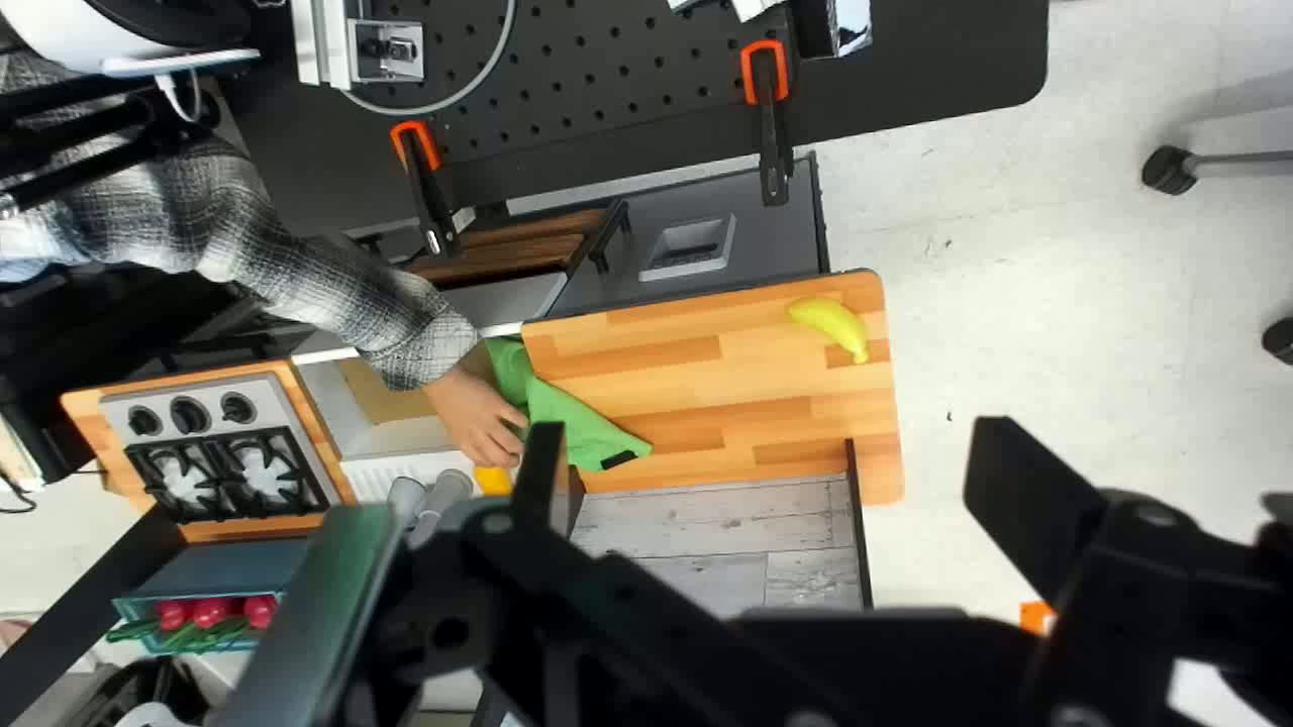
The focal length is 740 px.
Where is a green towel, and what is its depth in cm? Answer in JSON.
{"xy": [603, 445], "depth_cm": 86.5}
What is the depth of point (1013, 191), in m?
1.221
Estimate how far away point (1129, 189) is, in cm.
118.4
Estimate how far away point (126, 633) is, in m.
1.061
